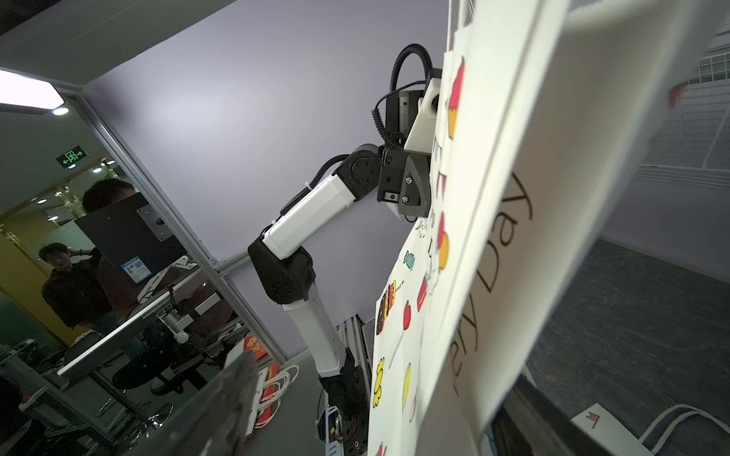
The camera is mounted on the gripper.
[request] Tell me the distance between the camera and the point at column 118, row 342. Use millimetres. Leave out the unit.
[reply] 725
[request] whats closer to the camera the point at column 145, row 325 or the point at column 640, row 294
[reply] point at column 640, row 294
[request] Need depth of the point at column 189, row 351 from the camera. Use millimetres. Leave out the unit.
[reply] 1270
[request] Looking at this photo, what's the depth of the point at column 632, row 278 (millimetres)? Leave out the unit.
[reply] 561
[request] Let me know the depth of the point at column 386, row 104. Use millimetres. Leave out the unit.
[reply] 319
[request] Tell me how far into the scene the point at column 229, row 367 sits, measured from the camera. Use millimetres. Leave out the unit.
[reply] 82
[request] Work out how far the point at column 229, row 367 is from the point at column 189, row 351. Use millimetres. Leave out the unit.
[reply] 1557
